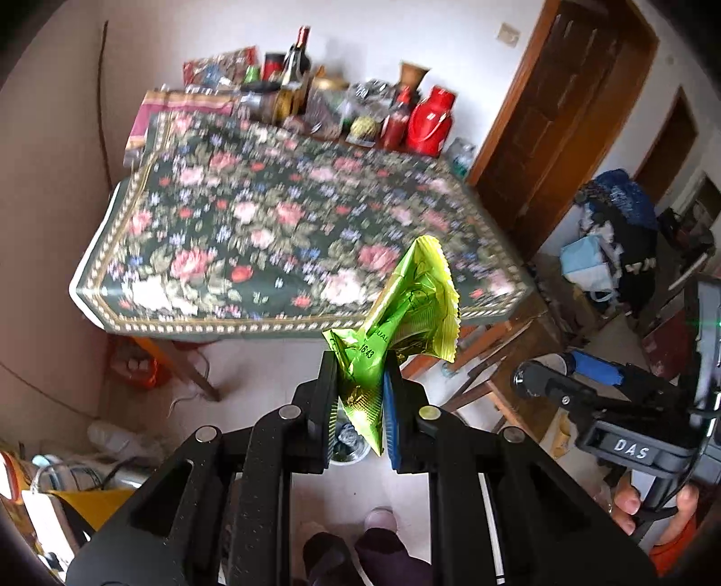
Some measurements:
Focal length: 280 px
Relative to the camera, the brown door at (x=559, y=113) sits at a depth of forty-four inches.
The camera sees the dark floral cloth at (x=289, y=226) at a depth of fifteen inches.
The distance from the camera to the crumpled green foil wrapper at (x=406, y=311) is four inches.
Between the spot at (x=591, y=330) and the red flask at (x=431, y=122), the object deeper in the scene is the spot at (x=591, y=330).
The camera sees the spot at (x=242, y=316) at a depth of thirteen inches.
